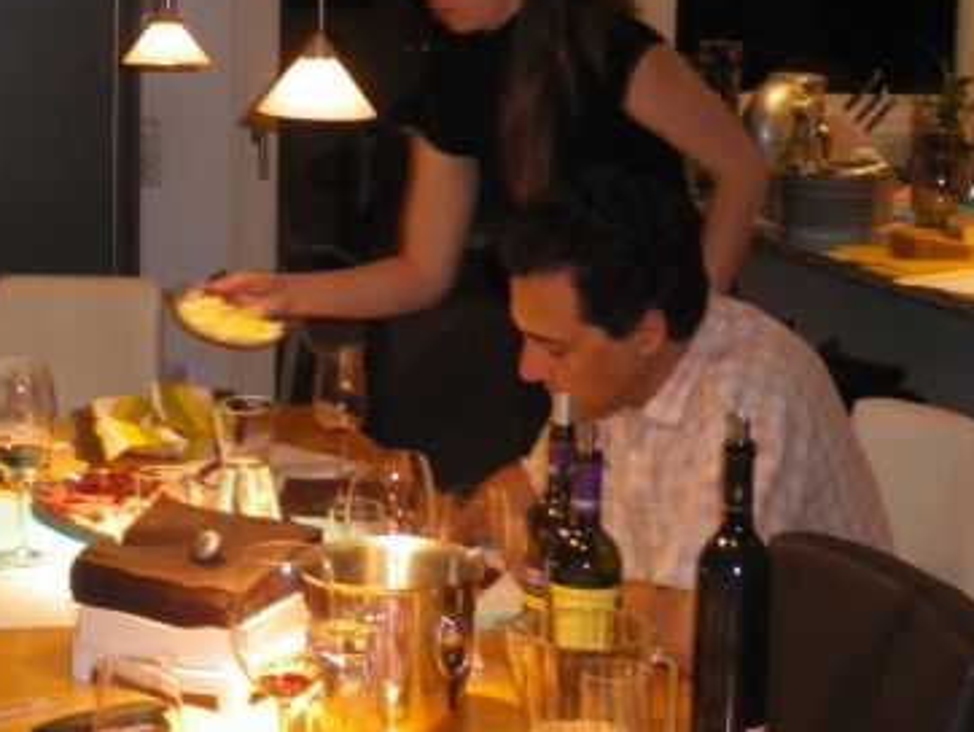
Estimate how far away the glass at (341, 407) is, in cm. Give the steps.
Endpoints: (343, 340), (351, 476)
Physical span: about 20.2 cm
Span in pixels = sqrt((351 - 343)^2 + (476 - 340)^2) = 136 px
Focal length: about 2240 px
Depth = focal length * physical span / span in pixels = 2240 * 20.2 / 136 = 332.7 cm
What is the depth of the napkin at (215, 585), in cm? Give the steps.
Endpoints: (83, 548), (296, 588)
Physical span: about 24.6 cm
Span in pixels = sqrt((296 - 83)^2 + (588 - 548)^2) = 217 px
Depth = focal length * physical span / span in pixels = 2240 * 24.6 / 217 = 253.9 cm
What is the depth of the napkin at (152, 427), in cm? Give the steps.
Endpoints: (90, 426), (214, 418)
Physical span: about 19.2 cm
Span in pixels = sqrt((214 - 90)^2 + (426 - 418)^2) = 124 px
Depth = focal length * physical span / span in pixels = 2240 * 19.2 / 124 = 346.8 cm
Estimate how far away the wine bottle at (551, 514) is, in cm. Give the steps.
Endpoints: (570, 398), (527, 609)
Physical span: about 24.0 cm
Span in pixels = sqrt((570 - 527)^2 + (609 - 398)^2) = 215 px
Depth = focal length * physical span / span in pixels = 2240 * 24.0 / 215 = 250.0 cm
